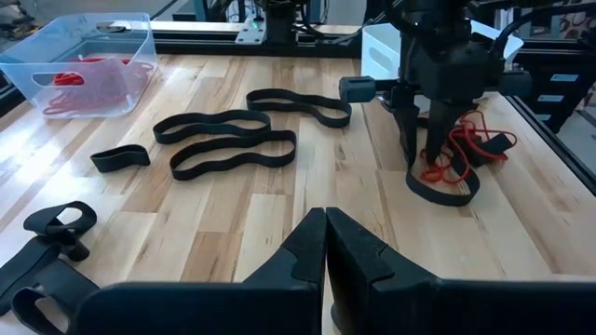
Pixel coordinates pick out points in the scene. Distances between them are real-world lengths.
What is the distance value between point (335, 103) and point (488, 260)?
0.869ft

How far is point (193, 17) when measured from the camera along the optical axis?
1.798 metres

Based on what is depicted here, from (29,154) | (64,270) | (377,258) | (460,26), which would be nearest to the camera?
(377,258)

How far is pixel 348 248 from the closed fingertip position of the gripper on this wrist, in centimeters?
3.7

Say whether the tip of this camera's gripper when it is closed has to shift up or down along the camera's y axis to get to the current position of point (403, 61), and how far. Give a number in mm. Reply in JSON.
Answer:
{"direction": "up", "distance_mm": 128}

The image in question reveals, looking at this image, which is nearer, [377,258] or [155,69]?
[377,258]

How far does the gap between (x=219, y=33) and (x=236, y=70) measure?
0.134m

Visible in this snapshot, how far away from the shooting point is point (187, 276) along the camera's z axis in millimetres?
245

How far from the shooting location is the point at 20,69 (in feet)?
1.148

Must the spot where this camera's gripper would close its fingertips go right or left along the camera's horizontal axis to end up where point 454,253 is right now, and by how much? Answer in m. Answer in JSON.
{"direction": "right", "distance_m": 0.126}

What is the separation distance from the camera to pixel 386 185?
32.3cm

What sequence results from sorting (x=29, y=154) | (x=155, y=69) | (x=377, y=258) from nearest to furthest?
(x=377, y=258) < (x=29, y=154) < (x=155, y=69)

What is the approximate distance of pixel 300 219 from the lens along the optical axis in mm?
289

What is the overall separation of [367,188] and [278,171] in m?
0.098

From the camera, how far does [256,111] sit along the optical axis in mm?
402

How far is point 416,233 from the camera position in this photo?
278 millimetres

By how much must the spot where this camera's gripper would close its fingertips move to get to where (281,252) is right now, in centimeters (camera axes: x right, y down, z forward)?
(-1.4, 0.0, -3.9)

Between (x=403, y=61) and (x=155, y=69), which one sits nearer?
(x=403, y=61)

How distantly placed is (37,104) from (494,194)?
562 mm

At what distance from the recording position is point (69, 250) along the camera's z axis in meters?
0.245

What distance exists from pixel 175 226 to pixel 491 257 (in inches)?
11.20

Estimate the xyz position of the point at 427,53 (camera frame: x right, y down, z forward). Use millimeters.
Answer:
(114, -104, 268)

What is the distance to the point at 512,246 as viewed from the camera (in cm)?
26.8

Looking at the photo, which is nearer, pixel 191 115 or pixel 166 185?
pixel 166 185

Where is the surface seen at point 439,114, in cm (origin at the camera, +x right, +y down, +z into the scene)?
(14.1, -5.6, 30.4)

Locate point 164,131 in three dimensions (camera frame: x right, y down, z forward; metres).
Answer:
(-0.172, -0.048, 0.382)

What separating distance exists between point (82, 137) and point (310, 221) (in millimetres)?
404
